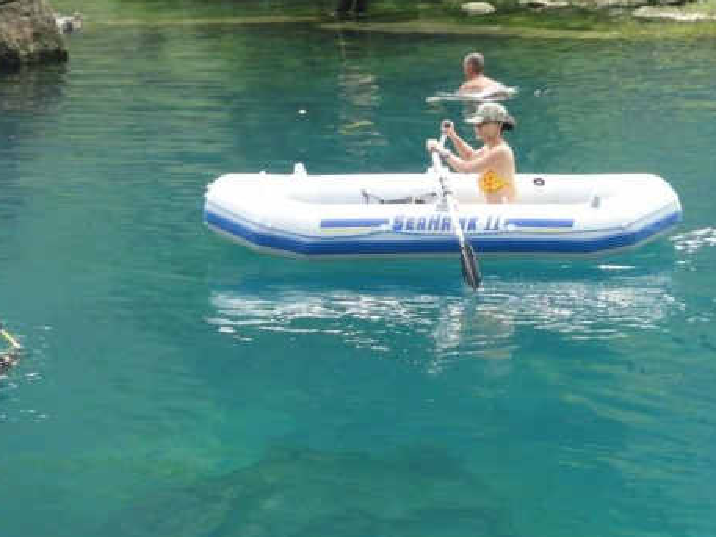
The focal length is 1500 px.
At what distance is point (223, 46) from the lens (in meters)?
21.4

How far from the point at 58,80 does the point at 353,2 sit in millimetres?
6689

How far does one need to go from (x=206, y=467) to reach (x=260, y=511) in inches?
25.5

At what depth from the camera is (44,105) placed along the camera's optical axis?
17.4 meters

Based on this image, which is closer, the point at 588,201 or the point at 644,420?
the point at 644,420

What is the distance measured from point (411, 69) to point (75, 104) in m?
4.34

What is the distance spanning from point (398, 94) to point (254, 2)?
8662 mm

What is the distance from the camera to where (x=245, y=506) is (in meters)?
7.83

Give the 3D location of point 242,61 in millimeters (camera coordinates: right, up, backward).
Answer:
(-1543, 2759, -20142)

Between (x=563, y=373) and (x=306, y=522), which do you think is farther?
(x=563, y=373)

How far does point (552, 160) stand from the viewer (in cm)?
1438

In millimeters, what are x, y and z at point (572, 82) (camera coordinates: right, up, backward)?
(2585, 2248, -17980)

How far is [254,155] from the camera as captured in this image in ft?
49.0

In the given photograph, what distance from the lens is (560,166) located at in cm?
1414

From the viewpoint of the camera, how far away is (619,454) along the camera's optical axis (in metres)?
8.36

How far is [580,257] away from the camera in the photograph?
11.5m

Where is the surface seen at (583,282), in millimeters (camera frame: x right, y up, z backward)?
(1706, -107, -11288)

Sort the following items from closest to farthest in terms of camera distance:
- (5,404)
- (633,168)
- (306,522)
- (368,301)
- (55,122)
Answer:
(306,522) → (5,404) → (368,301) → (633,168) → (55,122)

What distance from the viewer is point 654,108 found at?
16.4 m

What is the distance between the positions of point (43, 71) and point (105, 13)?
5.30 m

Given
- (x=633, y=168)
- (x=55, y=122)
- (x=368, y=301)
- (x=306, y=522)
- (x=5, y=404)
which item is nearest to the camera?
(x=306, y=522)

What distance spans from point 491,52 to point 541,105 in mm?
3585

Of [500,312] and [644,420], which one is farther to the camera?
[500,312]
